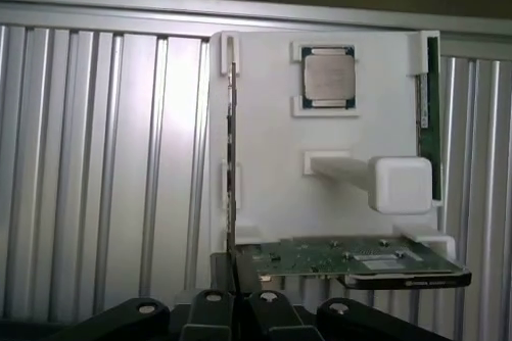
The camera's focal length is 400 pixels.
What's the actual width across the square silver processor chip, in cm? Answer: About 4.3 cm.
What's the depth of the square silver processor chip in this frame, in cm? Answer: About 33.7 cm.
